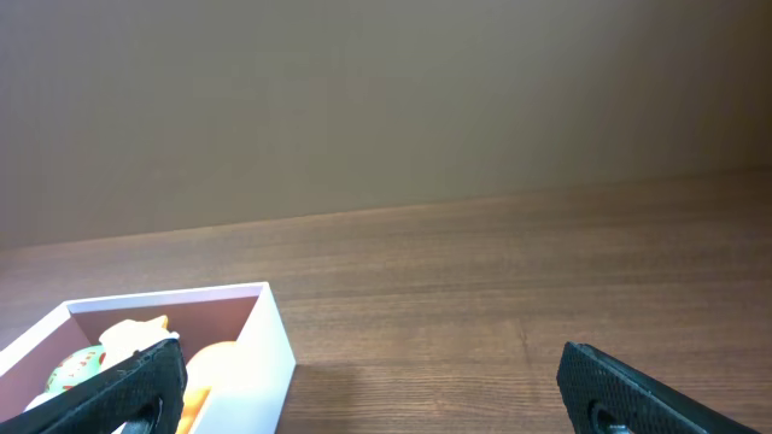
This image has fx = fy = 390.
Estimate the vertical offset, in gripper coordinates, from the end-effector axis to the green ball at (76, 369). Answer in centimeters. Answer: down 16.1
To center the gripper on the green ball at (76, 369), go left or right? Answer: left
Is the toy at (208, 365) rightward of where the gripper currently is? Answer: No
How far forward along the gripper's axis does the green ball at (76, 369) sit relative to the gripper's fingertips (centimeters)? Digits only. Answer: 14.9
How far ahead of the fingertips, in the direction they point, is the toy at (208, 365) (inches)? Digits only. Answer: 5.6
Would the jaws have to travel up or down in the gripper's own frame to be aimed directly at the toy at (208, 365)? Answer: down
